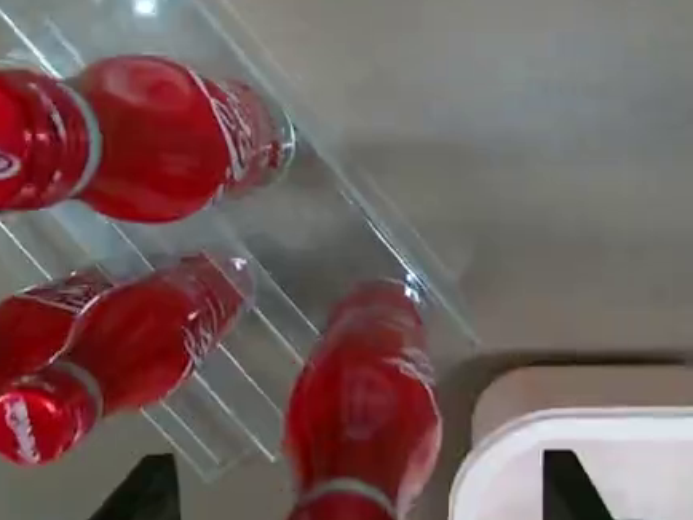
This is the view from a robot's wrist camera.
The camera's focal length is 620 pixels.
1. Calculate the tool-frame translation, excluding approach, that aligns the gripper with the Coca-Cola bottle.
Left by 2 mm and up by 1 mm.
